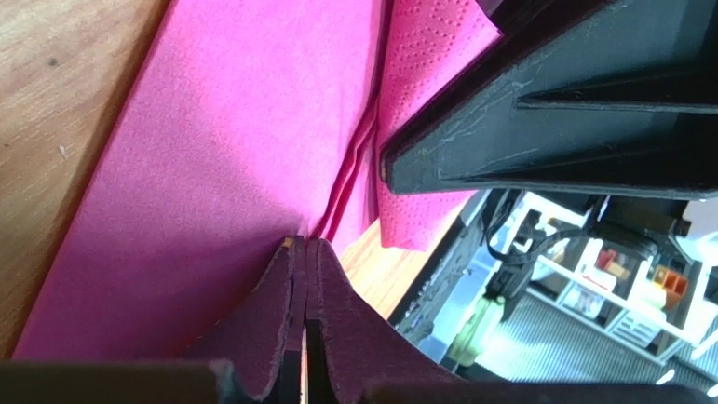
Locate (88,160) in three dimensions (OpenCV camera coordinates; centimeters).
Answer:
(-3.4, -0.5, 7.4)

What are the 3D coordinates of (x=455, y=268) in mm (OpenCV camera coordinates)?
(75, 52, 489)

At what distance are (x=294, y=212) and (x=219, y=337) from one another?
0.173 feet

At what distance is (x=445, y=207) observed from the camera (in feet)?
0.57

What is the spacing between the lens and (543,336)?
14.580 ft

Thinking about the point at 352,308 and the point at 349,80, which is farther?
the point at 349,80

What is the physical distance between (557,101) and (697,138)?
3.9cm

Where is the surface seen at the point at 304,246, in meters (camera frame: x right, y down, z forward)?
(-0.013, 0.010, 0.136)

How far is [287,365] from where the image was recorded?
0.243 ft

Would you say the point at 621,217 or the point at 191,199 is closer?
the point at 191,199

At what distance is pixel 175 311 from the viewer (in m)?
0.11

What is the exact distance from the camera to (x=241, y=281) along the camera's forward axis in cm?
12.6

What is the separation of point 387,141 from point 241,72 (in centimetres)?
6.7

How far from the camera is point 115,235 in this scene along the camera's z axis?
0.08m

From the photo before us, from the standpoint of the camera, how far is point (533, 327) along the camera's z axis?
4.48m

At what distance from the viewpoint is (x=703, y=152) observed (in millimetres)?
149

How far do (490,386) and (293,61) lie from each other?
0.08 meters

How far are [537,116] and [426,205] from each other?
40 mm

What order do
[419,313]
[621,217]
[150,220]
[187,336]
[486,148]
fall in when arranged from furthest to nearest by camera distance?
[621,217] > [419,313] > [486,148] > [187,336] > [150,220]

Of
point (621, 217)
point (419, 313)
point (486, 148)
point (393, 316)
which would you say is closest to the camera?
point (486, 148)

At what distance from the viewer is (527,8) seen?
0.450 feet

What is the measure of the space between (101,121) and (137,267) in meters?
0.03

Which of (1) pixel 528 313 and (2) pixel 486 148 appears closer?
(2) pixel 486 148
